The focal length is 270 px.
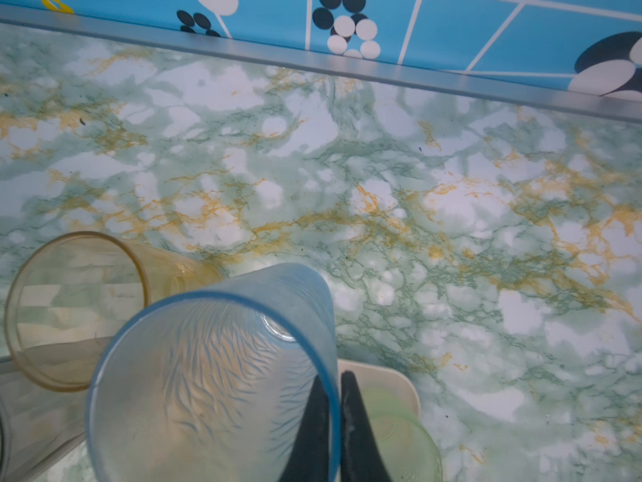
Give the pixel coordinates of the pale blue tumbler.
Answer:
[206, 376]

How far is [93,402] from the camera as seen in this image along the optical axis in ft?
0.303

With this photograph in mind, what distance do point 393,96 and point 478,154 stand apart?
11.4cm

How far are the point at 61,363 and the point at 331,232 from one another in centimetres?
22.4

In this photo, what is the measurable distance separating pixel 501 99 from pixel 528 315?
0.229 meters

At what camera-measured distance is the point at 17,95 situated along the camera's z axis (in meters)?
0.334

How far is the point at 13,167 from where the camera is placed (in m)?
0.324

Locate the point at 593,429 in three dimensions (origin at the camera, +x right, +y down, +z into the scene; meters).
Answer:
(0.268, 0.175, 0.262)

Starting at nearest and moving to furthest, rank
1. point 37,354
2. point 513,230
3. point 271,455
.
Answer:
point 271,455
point 37,354
point 513,230

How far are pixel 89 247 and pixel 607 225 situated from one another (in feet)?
1.524

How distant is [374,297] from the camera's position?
28.7cm

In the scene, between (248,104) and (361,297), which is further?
(248,104)

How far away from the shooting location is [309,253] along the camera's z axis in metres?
0.295

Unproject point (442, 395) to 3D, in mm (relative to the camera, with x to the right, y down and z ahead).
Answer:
(123, 146, 273)

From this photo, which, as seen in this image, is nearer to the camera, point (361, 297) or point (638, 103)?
point (361, 297)

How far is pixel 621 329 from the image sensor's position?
10.61 inches

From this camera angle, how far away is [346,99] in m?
0.312

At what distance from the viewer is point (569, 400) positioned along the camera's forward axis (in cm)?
26.6
